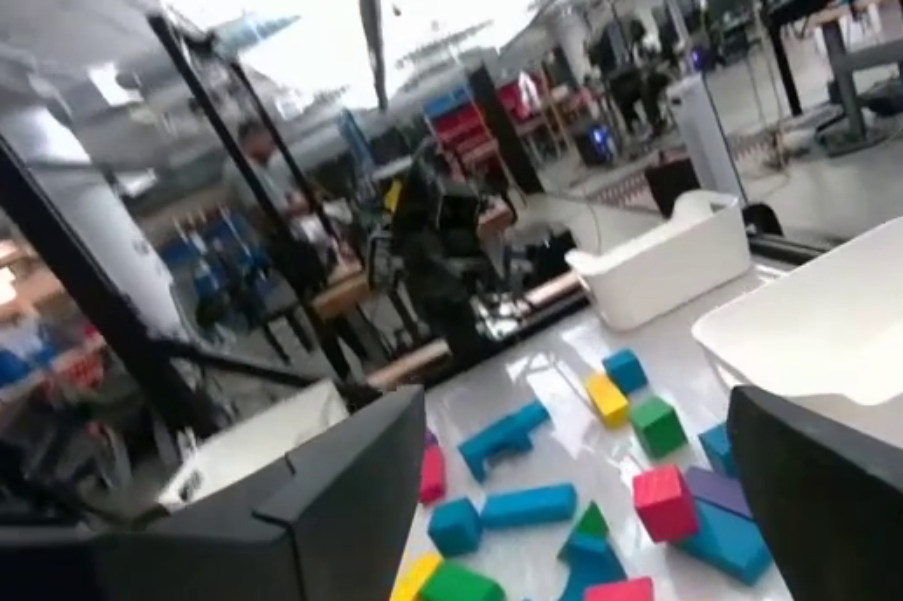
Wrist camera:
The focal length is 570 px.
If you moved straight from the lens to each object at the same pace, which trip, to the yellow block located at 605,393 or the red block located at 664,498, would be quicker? the red block
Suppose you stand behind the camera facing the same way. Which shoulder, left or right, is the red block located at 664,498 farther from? left
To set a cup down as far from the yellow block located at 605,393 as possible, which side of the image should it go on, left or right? left
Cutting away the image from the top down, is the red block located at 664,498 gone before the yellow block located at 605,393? no
